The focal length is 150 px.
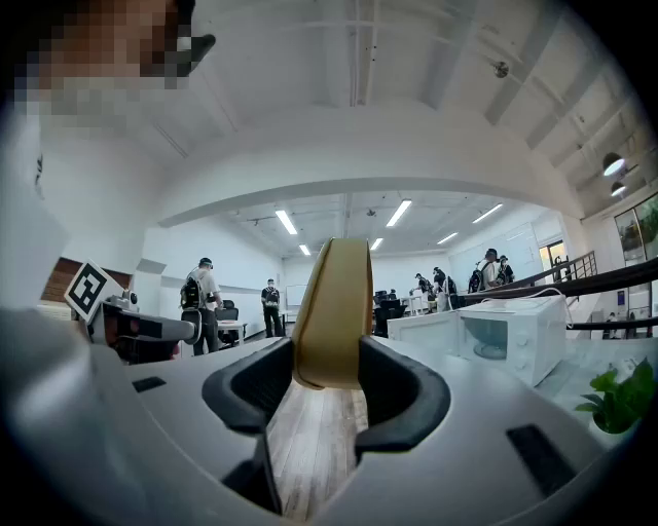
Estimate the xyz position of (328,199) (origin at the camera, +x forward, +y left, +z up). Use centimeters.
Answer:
(374.2, -2.9, 151.0)

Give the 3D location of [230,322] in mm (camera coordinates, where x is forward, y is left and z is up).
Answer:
(2456, 1753, -1130)

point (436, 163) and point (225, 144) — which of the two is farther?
point (225, 144)

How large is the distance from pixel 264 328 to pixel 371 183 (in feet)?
16.88

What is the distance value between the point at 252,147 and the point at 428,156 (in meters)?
1.97

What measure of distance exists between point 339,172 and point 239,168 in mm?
1092

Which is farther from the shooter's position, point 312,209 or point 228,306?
point 312,209

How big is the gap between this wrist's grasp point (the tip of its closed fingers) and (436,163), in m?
2.02

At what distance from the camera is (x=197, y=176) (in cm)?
146.1

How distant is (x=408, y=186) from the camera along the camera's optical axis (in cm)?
143.6

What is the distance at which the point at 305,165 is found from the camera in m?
1.37

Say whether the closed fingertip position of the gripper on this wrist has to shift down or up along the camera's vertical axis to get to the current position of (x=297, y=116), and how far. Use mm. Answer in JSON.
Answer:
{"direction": "up", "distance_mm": 1835}

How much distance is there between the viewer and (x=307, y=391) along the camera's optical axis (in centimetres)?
150.1

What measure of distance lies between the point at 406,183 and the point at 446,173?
0.50m

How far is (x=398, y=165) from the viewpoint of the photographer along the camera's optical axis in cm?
132.7

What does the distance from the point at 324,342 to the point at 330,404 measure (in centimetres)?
183.3

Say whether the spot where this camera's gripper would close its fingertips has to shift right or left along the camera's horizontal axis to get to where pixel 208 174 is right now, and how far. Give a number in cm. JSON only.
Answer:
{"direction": "left", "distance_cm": 141.4}

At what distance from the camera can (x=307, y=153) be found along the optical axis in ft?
4.57

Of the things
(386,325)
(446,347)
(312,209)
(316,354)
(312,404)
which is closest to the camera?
(316,354)

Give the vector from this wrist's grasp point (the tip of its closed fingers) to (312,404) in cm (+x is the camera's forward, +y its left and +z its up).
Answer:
(115.4, 15.0, -143.9)

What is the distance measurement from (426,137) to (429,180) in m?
0.68

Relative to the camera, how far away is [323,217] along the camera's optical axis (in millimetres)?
4615

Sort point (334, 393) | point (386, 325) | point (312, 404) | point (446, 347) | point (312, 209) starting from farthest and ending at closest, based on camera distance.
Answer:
point (312, 209), point (386, 325), point (334, 393), point (312, 404), point (446, 347)

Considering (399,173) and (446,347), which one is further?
(399,173)

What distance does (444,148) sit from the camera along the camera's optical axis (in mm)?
1353

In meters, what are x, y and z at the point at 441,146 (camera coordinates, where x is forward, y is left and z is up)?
(1.360, -1.367, 1.362)

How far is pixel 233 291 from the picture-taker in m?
3.58
